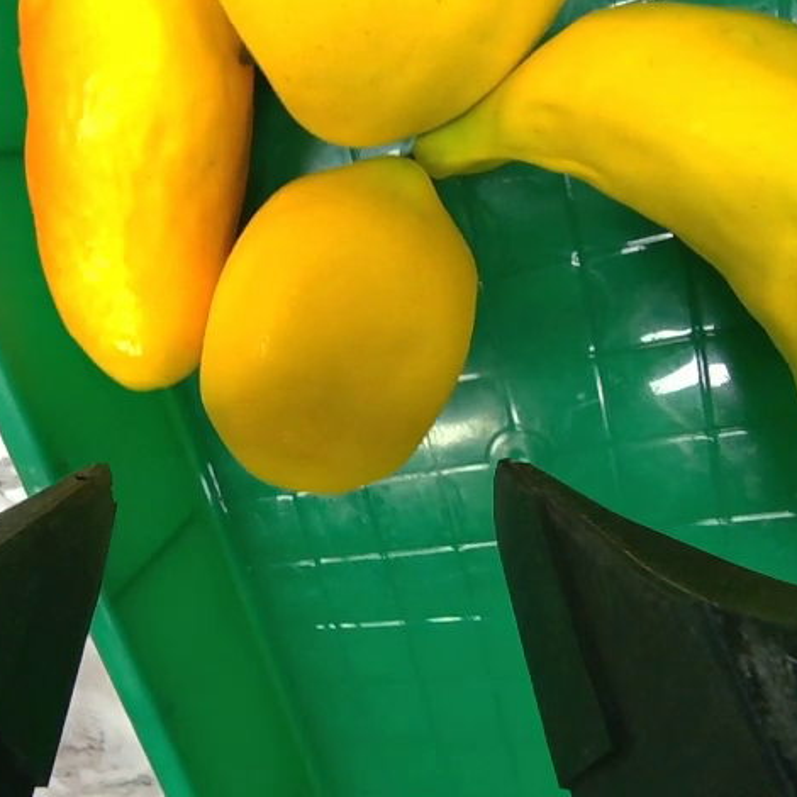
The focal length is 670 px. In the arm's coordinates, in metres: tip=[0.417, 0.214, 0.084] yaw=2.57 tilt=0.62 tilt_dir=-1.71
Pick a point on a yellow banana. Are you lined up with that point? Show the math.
Yellow banana: at (721, 119)
Where the gripper would land if it went straight down: (313, 473)
Gap right in the image ~ 0.072 m
Gap up in the image ~ 0.073 m
Image right, in the arm's axes = (cos(yaw), sin(yaw)) = (cos(2.57), sin(2.57)) = (-0.841, 0.541)
Image up, in the arm's axes = (-sin(yaw), cos(yaw)) = (-0.541, -0.841)
Move = gap right * image right + gap up * image up = 0.072 * (-0.841, 0.541) + 0.073 * (-0.541, -0.841) = (-0.100, -0.022) m
New position = tip + move = (0.417, 0.214) + (-0.100, -0.022) = (0.317, 0.192) m
Distance to move = sqrt((-0.100)**2 + (-0.022)**2) = 0.102 m
Lined up (within 0.02 m)? 0.102 >= 0.02, so no
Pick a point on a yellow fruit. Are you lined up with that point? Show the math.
Yellow fruit: at (339, 323)
Where the gripper would land if it went straight down: (313, 473)
Gap right in the image ~ 0.008 m
Gap up in the image ~ 0.036 m
Image right, in the arm's axes = (cos(yaw), sin(yaw)) = (cos(2.57), sin(2.57)) = (-0.841, 0.541)
Image up, in the arm's axes = (-sin(yaw), cos(yaw)) = (-0.541, -0.841)
Move = gap right * image right + gap up * image up = 0.008 * (-0.841, 0.541) + 0.036 * (-0.541, -0.841) = (-0.026, -0.026) m
New position = tip + move = (0.417, 0.214) + (-0.026, -0.026) = (0.391, 0.188) m
Distance to move = sqrt((-0.026)**2 + (-0.026)**2) = 0.037 m
Lined up (within 0.02 m)? 0.037 >= 0.02, so no
